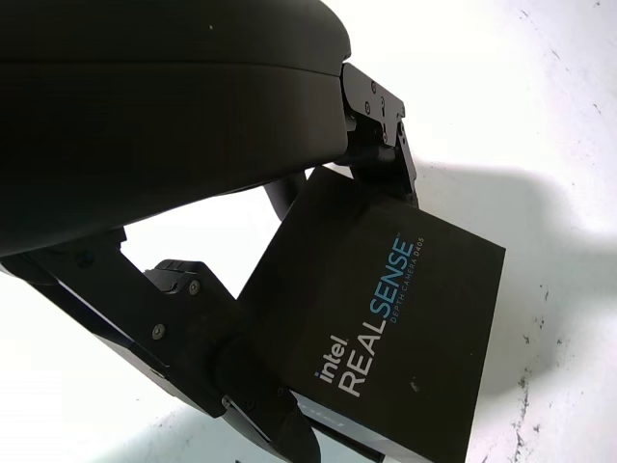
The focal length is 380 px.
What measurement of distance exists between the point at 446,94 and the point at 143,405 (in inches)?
11.27

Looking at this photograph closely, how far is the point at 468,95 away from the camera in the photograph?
10.97 inches

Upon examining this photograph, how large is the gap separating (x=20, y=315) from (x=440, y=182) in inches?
10.42

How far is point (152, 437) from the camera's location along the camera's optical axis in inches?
8.19

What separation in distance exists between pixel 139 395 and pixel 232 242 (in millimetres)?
102

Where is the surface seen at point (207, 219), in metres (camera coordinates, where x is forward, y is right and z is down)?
(0.222, -0.059, -0.005)

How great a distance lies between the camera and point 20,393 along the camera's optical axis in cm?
20.0

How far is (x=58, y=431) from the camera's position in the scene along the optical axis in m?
0.20

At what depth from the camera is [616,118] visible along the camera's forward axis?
0.956 feet

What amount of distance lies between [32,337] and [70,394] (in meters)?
0.04

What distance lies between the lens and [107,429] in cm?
20.5

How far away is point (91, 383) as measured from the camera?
0.21 meters

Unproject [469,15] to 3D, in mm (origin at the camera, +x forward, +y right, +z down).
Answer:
(303, 131, -171)

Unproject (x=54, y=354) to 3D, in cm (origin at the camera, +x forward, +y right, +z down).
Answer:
(20.7, -14.0, 7.0)

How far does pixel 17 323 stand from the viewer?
20.6 centimetres

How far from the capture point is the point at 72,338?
0.21 metres
